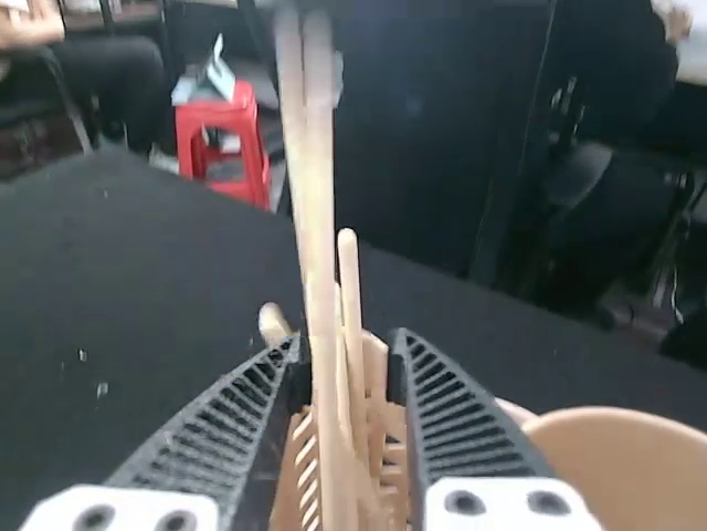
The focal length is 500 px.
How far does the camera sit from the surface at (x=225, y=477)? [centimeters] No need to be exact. about 8 centimeters
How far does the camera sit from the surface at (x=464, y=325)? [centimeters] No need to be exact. about 38 centimeters
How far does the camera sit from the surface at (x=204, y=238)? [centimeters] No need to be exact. about 45 centimeters
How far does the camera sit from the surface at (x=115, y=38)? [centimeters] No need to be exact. about 135 centimeters
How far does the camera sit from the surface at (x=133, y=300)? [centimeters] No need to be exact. about 39 centimeters
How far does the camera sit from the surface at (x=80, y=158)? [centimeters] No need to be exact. about 56 centimeters
